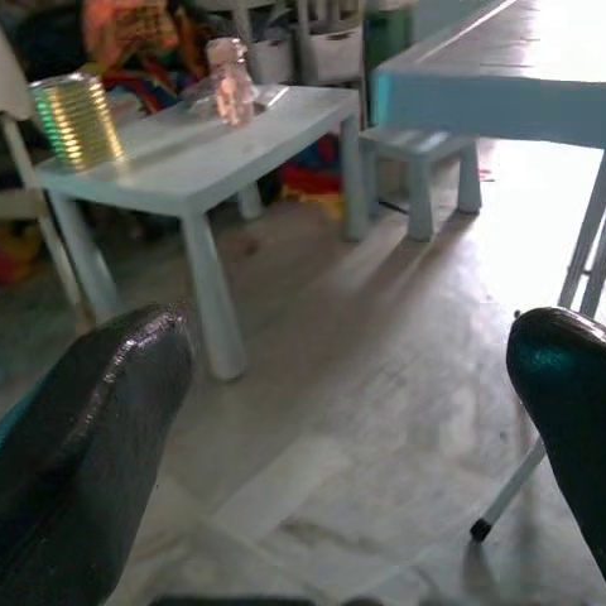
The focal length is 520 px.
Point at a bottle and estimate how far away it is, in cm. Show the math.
Position in the image: (232, 81)
Edge pixels: (213, 85), (251, 78)
Apparent span = √((251 − 213)² + (85 − 78)²) = 39 px
Actual span ≈ 8.9 cm
Distance = focal length × actual span ÷ apparent span = 520 × 8.9 ÷ 39 = 118.7 cm
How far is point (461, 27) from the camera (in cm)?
50.9
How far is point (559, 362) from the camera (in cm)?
8.7
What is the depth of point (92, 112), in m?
1.089
